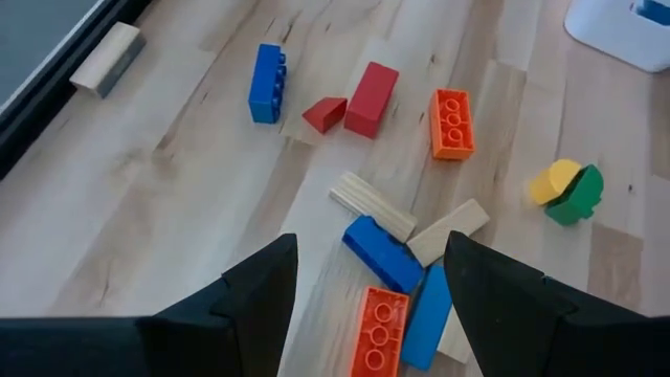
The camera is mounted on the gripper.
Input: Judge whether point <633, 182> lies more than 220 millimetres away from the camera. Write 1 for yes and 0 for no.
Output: 1
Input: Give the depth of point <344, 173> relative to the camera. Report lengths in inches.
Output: roughly 11.5 inches
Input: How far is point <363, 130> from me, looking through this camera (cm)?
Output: roughly 31.5 centimetres
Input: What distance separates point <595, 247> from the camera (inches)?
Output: roughly 12.0 inches
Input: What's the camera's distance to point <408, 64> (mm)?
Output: roughly 359 millimetres
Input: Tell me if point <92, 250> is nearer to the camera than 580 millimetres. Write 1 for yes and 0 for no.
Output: 1
